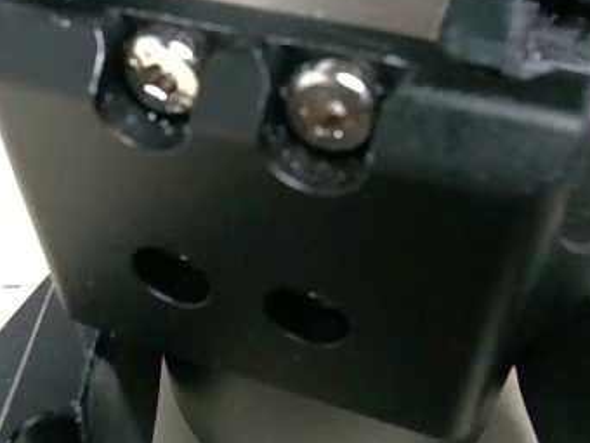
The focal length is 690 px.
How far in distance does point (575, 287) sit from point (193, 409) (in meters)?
0.043

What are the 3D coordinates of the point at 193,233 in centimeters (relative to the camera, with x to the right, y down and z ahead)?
(-0.7, 0.1, 5.1)

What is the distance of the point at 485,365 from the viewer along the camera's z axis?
0.052 m

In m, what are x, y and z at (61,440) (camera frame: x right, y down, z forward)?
(-0.020, 0.019, 0.060)

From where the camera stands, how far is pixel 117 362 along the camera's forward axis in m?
0.069

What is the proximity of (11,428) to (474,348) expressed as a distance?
38mm

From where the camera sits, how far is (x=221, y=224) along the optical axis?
0.163ft

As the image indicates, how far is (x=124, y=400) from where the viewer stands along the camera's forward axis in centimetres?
7.0

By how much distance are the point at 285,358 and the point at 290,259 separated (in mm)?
10

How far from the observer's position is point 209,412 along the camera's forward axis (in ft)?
0.251

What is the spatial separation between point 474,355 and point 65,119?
34 mm

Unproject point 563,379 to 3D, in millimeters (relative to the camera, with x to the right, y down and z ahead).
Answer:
(27, 16, 72)

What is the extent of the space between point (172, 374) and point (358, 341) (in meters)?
0.032

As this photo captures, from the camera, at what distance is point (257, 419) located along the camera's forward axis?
0.073 meters

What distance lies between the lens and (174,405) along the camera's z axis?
9.0 centimetres

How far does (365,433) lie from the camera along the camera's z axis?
0.232 ft

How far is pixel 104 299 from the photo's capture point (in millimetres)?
58
